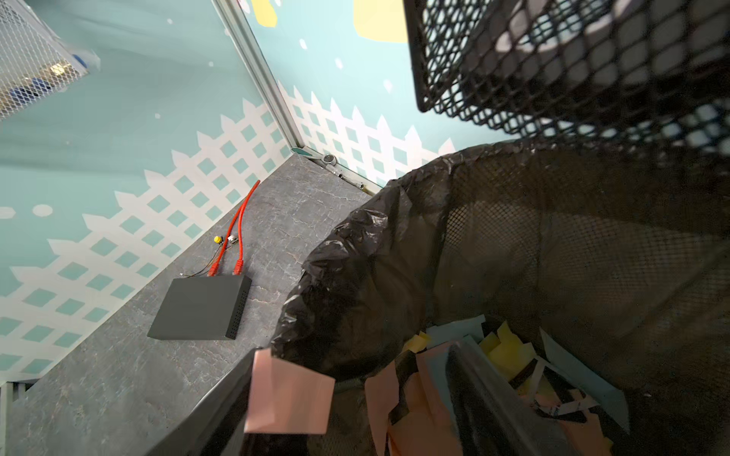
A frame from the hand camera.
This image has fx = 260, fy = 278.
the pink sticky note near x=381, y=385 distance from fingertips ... 159 mm
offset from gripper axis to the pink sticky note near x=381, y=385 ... right 18 mm, down 136 mm
